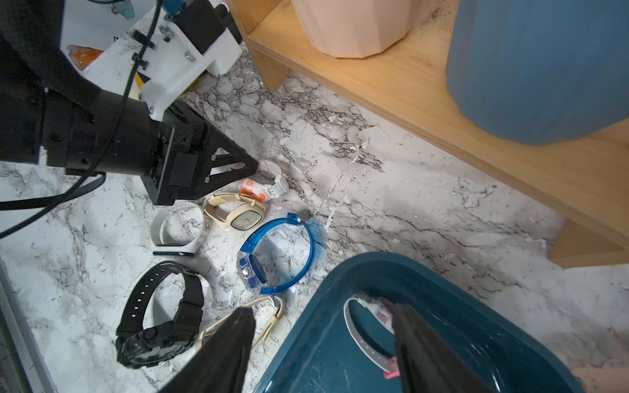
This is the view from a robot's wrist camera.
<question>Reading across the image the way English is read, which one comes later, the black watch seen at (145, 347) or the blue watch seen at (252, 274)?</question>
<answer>The blue watch</answer>
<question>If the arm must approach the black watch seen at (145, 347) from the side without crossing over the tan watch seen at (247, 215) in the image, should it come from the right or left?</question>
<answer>Left</answer>
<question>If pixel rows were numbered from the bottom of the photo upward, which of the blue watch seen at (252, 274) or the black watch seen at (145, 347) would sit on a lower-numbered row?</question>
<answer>The black watch</answer>
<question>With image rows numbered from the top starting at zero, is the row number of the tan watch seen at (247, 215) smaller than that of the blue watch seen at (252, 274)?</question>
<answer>Yes</answer>
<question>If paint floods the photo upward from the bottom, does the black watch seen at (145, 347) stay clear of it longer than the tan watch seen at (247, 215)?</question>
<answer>No</answer>
